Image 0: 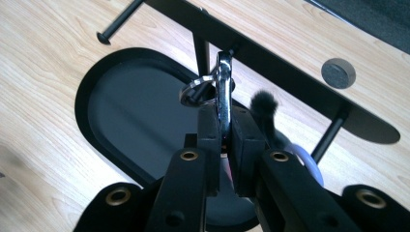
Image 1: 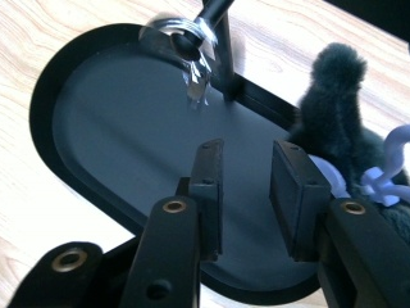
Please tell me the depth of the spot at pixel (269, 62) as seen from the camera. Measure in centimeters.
26.3 cm
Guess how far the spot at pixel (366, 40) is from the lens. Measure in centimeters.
25.4 cm
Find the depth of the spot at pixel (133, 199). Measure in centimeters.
25.3 cm
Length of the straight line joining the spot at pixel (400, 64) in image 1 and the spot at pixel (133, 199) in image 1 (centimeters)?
27.5 cm
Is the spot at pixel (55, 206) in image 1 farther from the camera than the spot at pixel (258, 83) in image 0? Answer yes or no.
no
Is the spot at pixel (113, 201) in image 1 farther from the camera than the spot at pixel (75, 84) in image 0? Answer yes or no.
no
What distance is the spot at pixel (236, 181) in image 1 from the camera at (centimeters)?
24.3 cm
